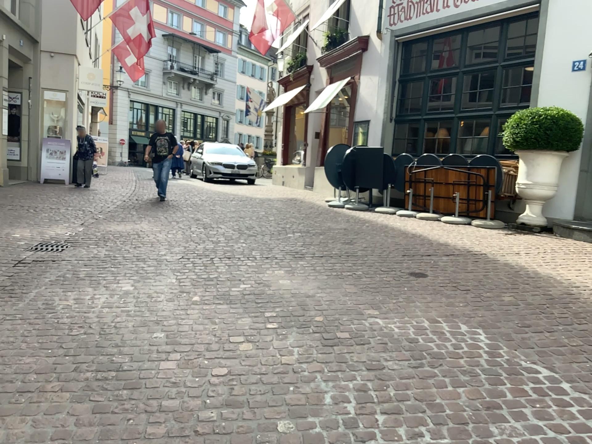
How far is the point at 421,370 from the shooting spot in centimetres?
273

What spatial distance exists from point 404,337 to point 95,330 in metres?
1.99

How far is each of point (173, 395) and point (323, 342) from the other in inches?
39.6

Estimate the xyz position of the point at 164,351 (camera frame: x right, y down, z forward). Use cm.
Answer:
(-75, 76, 292)

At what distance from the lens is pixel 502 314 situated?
141 inches

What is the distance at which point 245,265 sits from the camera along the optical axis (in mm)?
4801

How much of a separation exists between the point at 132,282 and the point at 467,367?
9.12 ft

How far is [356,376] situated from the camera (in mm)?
2648

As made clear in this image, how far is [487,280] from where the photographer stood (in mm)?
4473

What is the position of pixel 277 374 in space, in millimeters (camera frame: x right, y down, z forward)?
(-74, 819, 2664)

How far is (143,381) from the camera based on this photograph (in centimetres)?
258

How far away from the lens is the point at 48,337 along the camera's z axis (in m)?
3.07

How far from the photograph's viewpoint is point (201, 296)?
3.90 meters

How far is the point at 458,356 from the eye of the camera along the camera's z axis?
2.90 m

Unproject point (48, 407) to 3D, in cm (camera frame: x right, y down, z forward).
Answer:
(-114, 87, 234)

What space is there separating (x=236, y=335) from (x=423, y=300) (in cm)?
156

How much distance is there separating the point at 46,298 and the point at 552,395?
343 cm
